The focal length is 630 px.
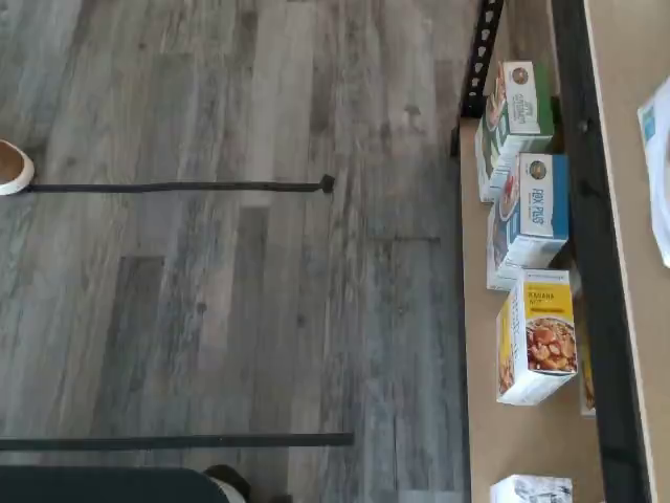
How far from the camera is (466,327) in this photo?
952 mm

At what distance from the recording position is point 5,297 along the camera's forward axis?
43.49 inches

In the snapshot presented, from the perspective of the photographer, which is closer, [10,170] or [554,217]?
[554,217]

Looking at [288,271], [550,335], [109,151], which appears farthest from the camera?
[109,151]

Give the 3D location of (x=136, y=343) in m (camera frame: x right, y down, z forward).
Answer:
(-0.346, 0.133, 1.058)

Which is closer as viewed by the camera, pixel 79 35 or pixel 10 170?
pixel 10 170

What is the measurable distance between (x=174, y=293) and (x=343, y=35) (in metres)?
0.603

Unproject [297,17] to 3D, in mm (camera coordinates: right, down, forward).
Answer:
(-93, -493, 1275)

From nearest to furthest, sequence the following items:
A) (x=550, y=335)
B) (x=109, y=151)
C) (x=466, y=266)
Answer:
1. (x=550, y=335)
2. (x=466, y=266)
3. (x=109, y=151)

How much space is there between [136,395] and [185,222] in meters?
0.306

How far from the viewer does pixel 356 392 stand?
1001mm

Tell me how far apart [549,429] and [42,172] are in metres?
0.986

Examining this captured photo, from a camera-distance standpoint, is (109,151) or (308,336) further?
(109,151)

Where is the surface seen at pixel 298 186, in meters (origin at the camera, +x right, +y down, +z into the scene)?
(-0.082, -0.139, 1.138)

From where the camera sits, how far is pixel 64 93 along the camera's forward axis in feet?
4.073

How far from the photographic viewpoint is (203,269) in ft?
3.578

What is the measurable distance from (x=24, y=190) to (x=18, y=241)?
0.337ft

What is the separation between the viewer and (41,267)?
1116mm

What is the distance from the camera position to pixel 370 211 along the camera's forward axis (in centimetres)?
110.7

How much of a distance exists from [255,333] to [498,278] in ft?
1.324

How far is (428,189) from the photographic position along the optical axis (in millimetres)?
1116

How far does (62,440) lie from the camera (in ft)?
3.338

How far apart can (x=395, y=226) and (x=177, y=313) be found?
15.75 inches
